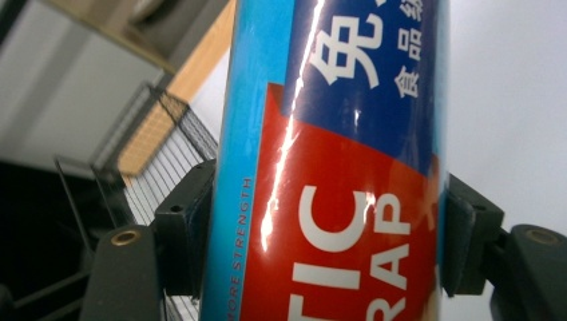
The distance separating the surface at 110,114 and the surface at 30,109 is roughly 27.7 centimetres.
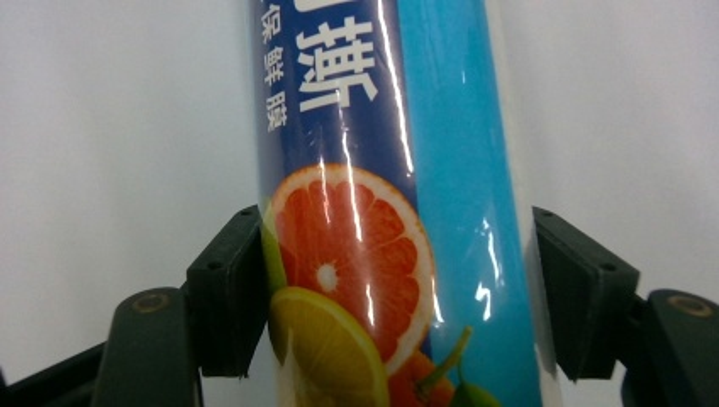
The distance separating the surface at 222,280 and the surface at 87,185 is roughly 8.0 centimetres.
